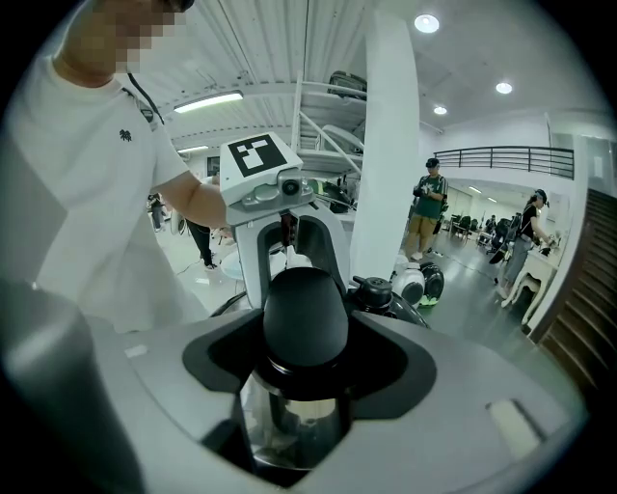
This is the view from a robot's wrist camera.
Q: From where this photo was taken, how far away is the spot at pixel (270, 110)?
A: 245.5 centimetres
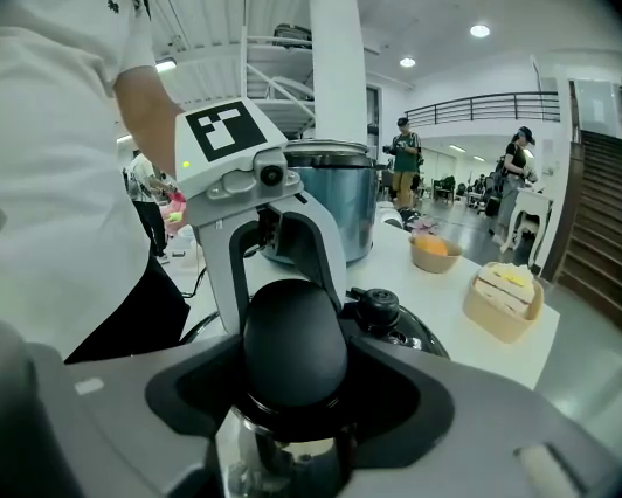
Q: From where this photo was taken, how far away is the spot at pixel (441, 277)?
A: 30.1 centimetres
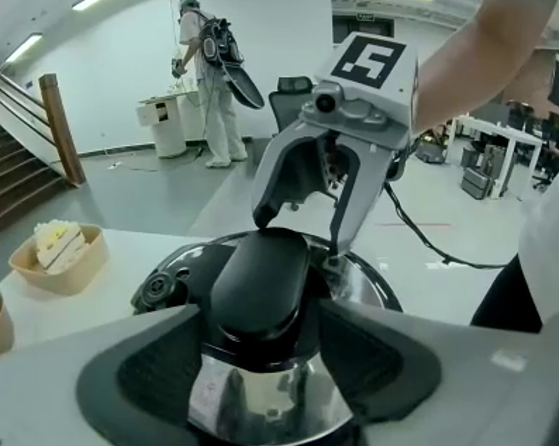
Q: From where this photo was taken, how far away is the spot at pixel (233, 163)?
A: 211.9 centimetres
